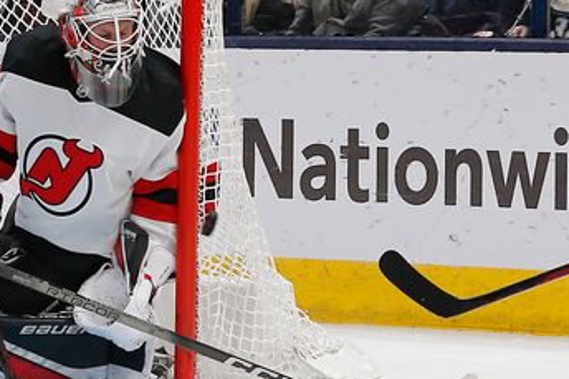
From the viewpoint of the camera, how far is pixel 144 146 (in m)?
9.09

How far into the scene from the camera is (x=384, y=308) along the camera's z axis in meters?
12.1

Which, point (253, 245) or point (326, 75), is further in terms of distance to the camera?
point (326, 75)

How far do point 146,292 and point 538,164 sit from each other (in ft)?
9.33

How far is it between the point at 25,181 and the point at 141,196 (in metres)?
0.25

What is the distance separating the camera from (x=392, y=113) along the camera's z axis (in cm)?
1196

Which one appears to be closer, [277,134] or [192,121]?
[192,121]

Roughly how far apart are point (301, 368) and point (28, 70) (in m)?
0.91

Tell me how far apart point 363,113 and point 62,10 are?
3.05 m

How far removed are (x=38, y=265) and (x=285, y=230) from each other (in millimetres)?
3036

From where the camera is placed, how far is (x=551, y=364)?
1066 cm

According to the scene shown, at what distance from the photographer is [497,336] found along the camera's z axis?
1168cm

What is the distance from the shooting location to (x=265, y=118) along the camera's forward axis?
40.3 feet

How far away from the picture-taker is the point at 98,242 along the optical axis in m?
9.17

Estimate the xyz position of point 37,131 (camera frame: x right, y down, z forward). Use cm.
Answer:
(-52, -12, 914)

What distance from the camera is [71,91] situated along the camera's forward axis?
909 centimetres

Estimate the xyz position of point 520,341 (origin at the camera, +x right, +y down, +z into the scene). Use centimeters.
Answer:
(62, 40, 1149)

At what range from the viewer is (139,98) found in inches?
358

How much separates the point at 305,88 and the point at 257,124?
0.71 ft

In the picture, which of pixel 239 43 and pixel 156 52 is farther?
pixel 239 43

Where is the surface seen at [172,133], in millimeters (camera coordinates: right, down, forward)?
(-234, -118, 9138)
